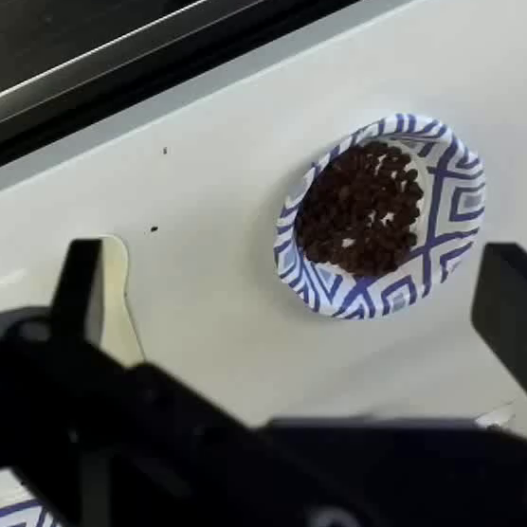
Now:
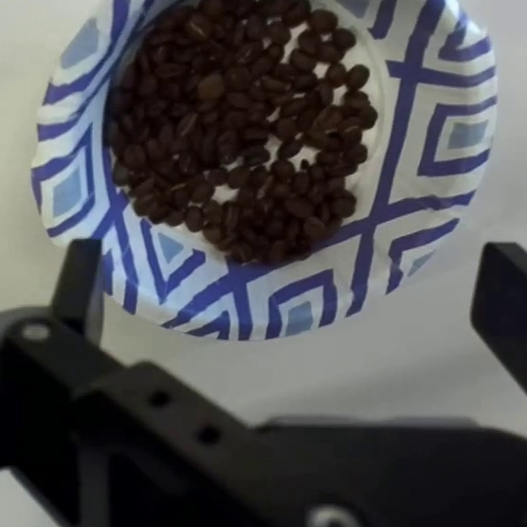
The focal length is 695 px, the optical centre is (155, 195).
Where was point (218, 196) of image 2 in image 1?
[344, 244]
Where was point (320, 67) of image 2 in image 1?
[394, 173]
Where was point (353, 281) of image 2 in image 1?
[422, 279]
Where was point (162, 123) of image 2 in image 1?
[321, 213]
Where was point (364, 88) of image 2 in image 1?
[415, 180]
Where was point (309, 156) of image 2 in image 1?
[390, 217]
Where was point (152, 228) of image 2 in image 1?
[315, 266]
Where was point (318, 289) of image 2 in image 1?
[405, 286]
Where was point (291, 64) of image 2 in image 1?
[379, 174]
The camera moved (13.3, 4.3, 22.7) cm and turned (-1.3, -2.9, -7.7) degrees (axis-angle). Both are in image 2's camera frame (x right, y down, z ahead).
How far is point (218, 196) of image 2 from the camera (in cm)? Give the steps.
Match in image 1: (344, 244)
Lens distortion: small
Corrected for the turn = (344, 244) rotated by (1.3, 2.9, 7.7) degrees = (374, 256)
Parallax in x = 374 - 218 = 156 px
Pixels from centre = 374 - 155 = 219 px
Depth = (focal length * move right - pixels from centre * move ahead) / parallax = (695 * 13.3 - 219 * 22.7) / 156 = (9243.5 - 4971.3) / 156 = 4272.2 / 156 = 27.4 cm
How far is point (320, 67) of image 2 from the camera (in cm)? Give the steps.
Match in image 1: (394, 173)
Lens distortion: small
Corrected for the turn = (394, 173) rotated by (1.3, 2.9, 7.7) degrees = (436, 192)
Parallax in y = 192 - 67 = 125 px
Pixels from centre = 192 - 195 = -3 px
Depth = (focal length * move down - pixels from centre * move ahead) / parallax = (695 * 4.3 - (-3) * 22.7) / 125 = (2988.5 - (-68.1)) / 125 = 3056.6 / 125 = 24.5 cm
